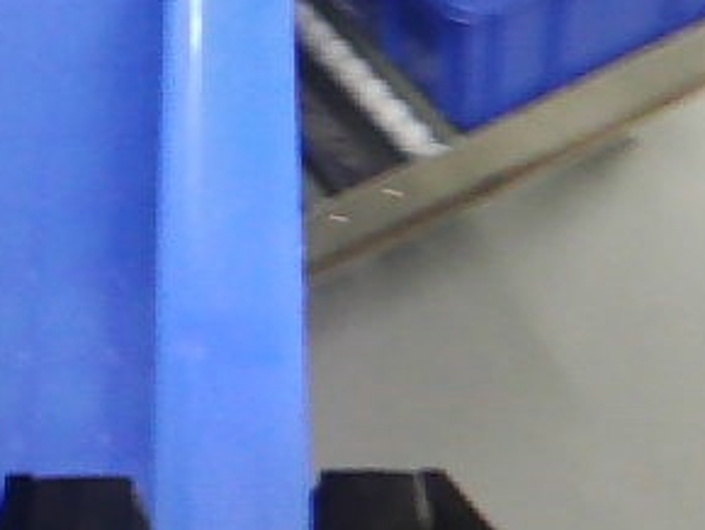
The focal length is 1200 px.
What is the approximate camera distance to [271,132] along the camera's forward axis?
0.124 meters

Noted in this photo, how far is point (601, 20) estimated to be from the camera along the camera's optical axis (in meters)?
1.209

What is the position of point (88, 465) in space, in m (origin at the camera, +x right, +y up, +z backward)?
(-0.062, -0.047, -0.278)

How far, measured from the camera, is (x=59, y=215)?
303 mm

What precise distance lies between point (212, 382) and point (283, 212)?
24 mm

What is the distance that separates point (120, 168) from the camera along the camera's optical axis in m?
0.317

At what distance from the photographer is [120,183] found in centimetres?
31.4

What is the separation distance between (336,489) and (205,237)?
0.027 metres

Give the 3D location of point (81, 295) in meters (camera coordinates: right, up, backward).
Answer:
(-0.068, -0.008, -0.296)

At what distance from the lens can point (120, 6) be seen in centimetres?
32.6

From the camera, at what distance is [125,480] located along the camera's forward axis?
115mm

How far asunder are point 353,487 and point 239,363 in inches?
0.70

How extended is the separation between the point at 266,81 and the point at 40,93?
0.203 metres

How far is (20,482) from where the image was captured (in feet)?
0.374

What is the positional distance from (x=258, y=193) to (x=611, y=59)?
1205mm

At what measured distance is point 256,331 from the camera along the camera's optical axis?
0.112m

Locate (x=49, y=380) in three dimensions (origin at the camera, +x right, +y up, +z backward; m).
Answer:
(-0.073, -0.028, -0.283)
